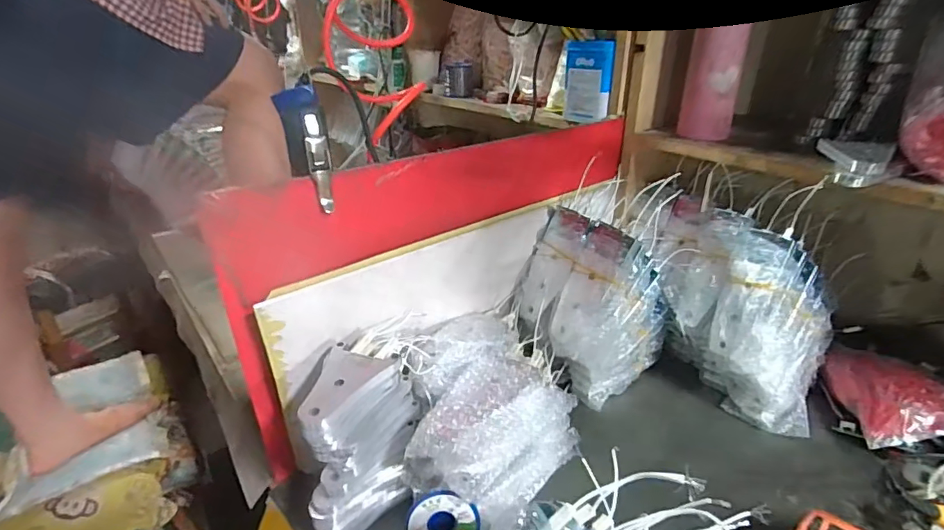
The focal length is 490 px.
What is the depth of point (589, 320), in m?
0.583
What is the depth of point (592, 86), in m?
0.703
